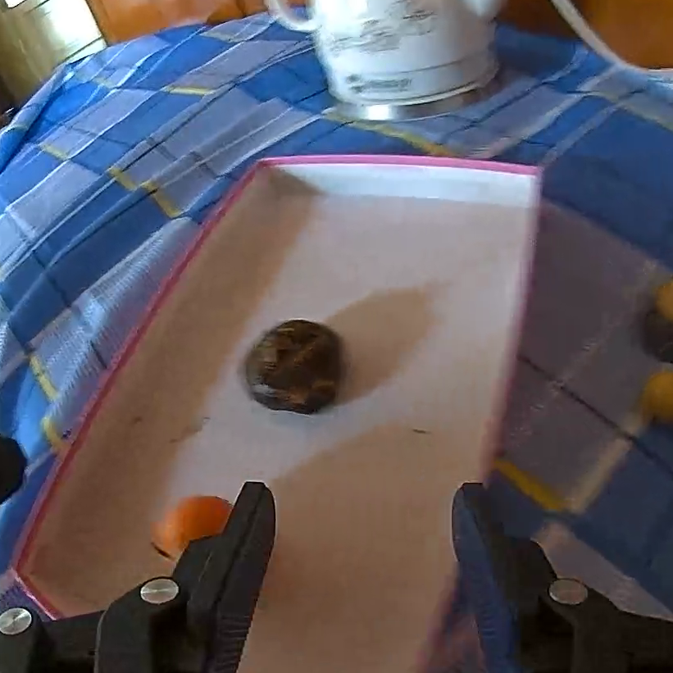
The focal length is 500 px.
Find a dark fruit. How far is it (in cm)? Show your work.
Position in the image: (296, 366)
Edge pixels: (244, 359), (345, 372)
Size in the image = √((345 - 244)² + (372 - 359)²) = 102 px
Physical size ≈ 4.7 cm
Distance = focal length × physical size / size in the image = 500 × 4.7 / 102 = 23.0 cm
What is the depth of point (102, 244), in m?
0.345
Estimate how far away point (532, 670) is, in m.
0.063
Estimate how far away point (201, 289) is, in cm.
28.7
